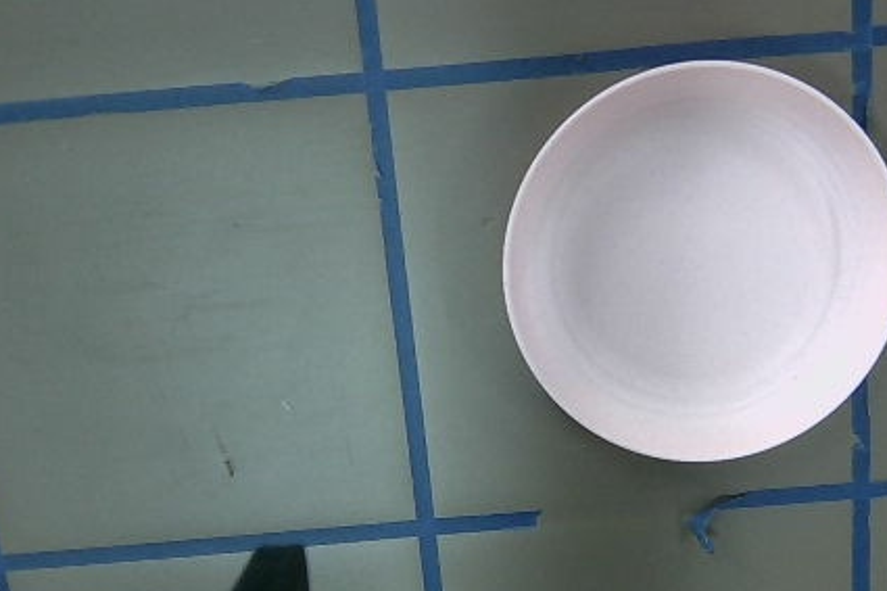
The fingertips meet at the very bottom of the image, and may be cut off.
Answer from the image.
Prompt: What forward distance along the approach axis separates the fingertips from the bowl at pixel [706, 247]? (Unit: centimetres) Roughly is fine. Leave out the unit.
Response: 35

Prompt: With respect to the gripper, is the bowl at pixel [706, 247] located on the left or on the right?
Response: right

